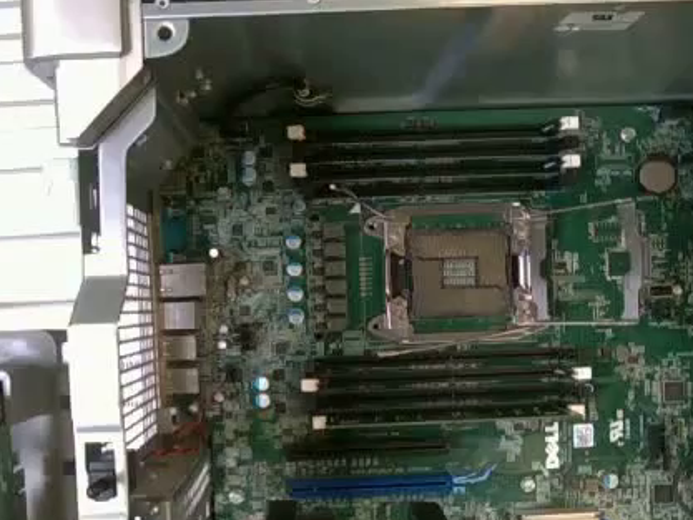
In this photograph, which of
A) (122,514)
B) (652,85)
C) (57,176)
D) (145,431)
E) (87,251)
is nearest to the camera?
(122,514)

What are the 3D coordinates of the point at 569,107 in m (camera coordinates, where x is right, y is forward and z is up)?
(0.122, 0.376, 0.083)

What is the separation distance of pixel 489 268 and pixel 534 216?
3.7cm

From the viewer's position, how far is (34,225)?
0.378m

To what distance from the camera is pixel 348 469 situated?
357 millimetres

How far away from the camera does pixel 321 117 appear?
36.8cm

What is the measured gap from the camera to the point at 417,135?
1.217ft

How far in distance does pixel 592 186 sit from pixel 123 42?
0.870 feet

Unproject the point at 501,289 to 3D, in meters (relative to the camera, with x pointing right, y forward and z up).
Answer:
(0.085, 0.367, -0.017)

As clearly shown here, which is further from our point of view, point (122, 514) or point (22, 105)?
point (22, 105)

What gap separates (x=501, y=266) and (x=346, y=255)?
0.085 m

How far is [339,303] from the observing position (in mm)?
358

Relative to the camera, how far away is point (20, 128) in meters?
0.380

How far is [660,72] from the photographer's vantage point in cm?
33.4

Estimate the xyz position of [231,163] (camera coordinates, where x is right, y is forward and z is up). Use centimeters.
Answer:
(-6.4, 36.7, 5.3)

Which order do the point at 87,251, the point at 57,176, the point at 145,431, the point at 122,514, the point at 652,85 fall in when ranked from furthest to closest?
the point at 57,176
the point at 652,85
the point at 145,431
the point at 87,251
the point at 122,514

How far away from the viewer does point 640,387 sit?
371 mm

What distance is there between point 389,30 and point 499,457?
23.5 cm

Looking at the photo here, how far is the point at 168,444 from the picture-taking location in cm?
31.4

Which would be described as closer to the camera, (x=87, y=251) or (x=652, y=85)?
(x=87, y=251)

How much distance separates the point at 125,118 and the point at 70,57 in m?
0.026

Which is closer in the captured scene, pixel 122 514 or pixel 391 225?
pixel 122 514

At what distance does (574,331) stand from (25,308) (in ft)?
1.039
